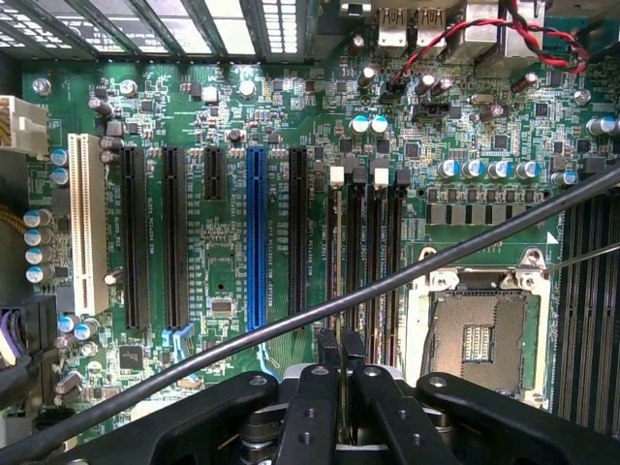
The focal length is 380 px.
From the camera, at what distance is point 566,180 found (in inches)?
7.54

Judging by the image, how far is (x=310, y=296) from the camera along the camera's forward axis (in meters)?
0.20

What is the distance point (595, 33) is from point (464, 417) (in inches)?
7.61

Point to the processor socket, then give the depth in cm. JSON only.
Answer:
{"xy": [480, 344], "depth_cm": 20.1}

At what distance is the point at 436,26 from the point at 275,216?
117 millimetres

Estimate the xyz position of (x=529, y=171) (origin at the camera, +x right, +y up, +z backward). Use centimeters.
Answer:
(11.0, 3.2, -18.8)

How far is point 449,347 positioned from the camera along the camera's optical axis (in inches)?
7.89

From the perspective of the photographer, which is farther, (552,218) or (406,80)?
(552,218)

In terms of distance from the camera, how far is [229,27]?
15.4 centimetres

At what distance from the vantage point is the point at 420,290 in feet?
0.65

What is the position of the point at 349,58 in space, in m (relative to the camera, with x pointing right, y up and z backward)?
(0.020, 0.089, -0.189)

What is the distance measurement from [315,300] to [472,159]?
0.356 ft

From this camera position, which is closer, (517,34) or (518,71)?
(517,34)

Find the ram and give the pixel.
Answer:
[338, 346]

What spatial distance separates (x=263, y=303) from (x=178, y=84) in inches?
4.60

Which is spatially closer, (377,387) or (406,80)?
(377,387)

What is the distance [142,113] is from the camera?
0.618 ft

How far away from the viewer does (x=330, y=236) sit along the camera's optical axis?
195 millimetres

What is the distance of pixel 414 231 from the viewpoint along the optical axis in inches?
7.74
